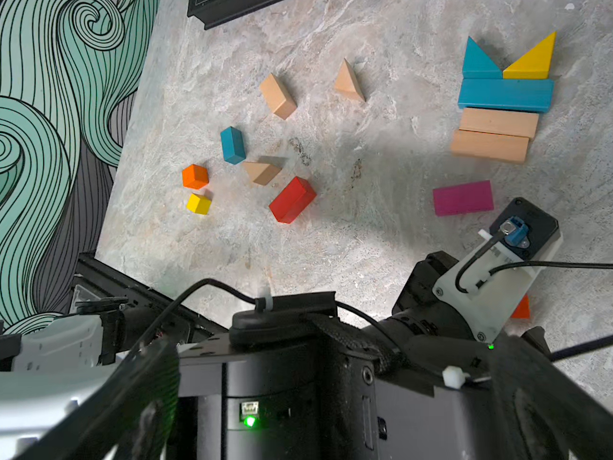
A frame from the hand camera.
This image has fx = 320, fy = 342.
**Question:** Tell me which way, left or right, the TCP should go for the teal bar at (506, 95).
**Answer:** Right.

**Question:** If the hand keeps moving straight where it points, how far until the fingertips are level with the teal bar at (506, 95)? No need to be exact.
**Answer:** 30 cm.

